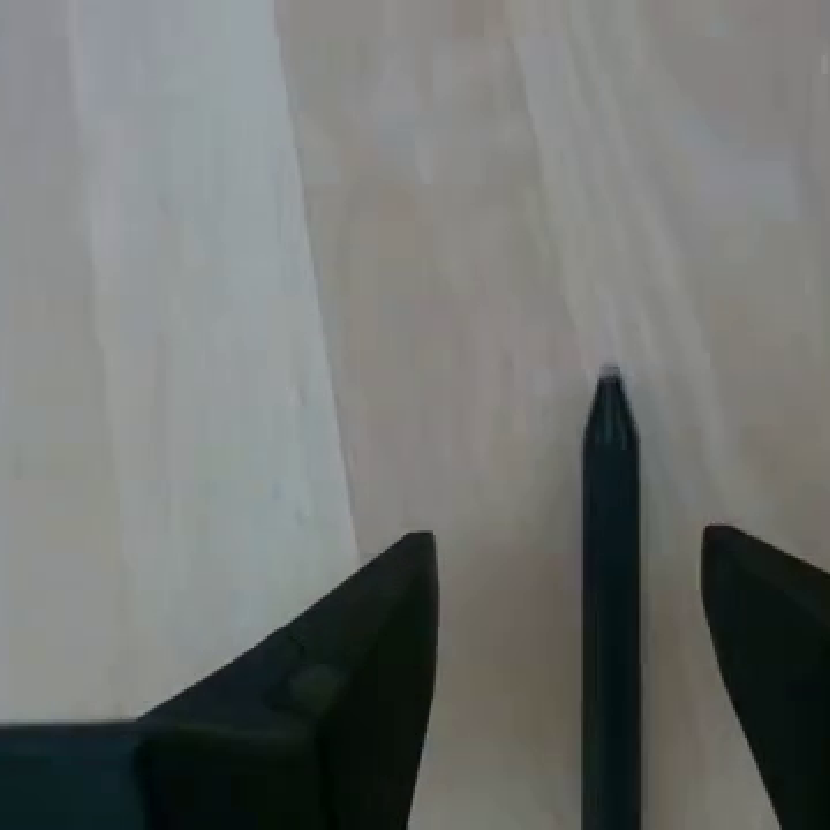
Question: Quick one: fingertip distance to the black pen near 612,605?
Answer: 1.0 in

